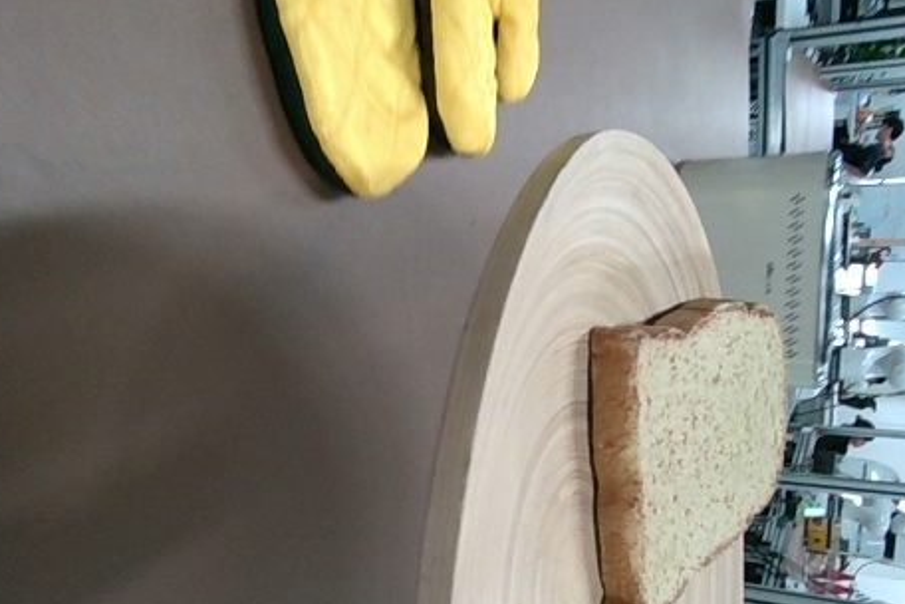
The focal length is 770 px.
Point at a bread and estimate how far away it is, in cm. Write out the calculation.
Location: (687, 388)
Opposite edges: (687, 304), (687, 583)
Size in pixels = 583 − 304 = 279 px
Actual size ≈ 10.8 cm
Distance = focal length × actual size / size in pixels = 770 × 10.8 / 279 = 29.8 cm
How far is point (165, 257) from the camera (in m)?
0.255
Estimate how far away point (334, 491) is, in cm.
34.2
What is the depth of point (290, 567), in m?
0.318
